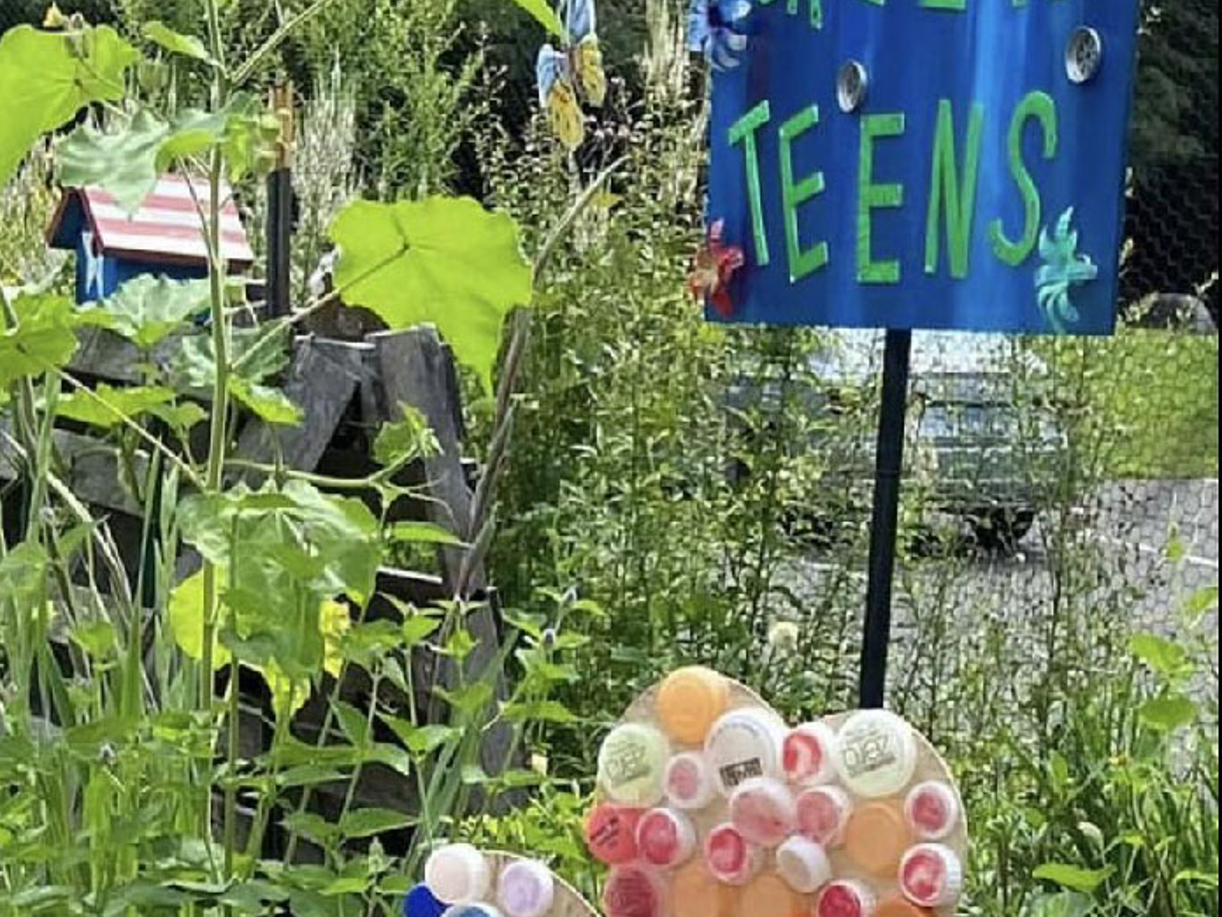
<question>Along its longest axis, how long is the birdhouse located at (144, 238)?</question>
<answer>~0.27 m</answer>
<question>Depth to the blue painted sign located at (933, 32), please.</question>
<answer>~2.86 m</answer>
